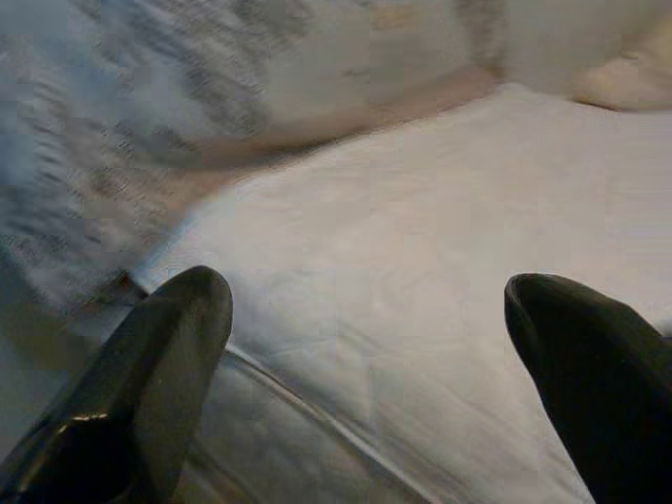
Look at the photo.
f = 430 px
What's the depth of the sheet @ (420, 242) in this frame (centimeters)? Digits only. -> 47.5
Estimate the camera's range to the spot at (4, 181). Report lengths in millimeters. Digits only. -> 391
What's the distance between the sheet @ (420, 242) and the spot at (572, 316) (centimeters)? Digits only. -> 40.1
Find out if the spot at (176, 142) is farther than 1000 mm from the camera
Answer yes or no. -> No
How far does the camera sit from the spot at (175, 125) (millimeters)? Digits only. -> 529
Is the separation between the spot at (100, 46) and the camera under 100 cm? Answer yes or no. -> Yes
